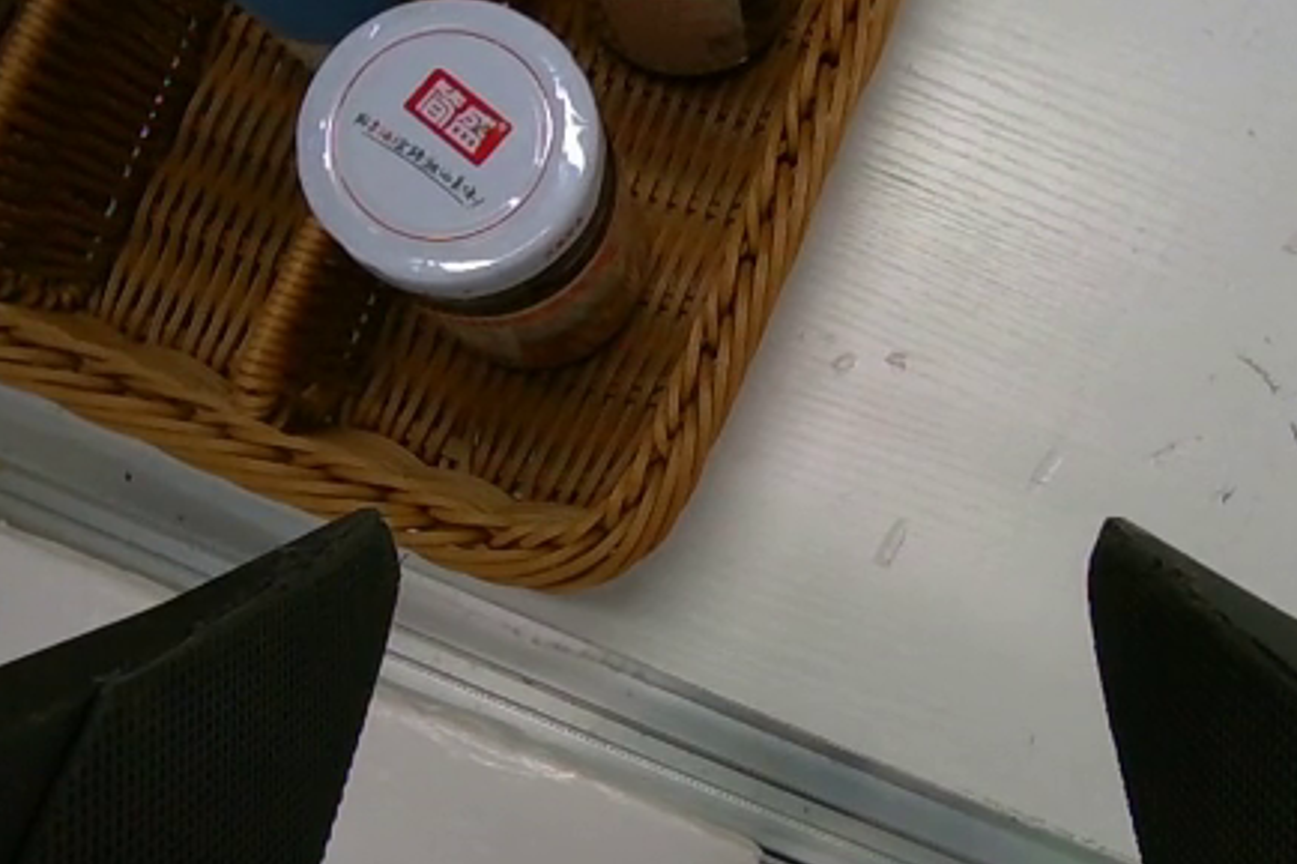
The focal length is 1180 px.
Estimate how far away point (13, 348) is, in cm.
27.5
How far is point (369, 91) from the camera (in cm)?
23.5
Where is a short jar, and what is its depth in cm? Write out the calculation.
Pixel: (449, 142)
Edges: (387, 279), (583, 82)
Span in the image = sqrt((583 - 387)^2 + (279 - 82)^2) = 278 px
True span ≈ 5.6 cm
Depth = focal length * true span / span in the image = 1180 * 5.6 / 278 = 23.8 cm
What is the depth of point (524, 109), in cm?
23.5
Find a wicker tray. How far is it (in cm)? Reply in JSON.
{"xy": [64, 204], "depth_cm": 31.0}
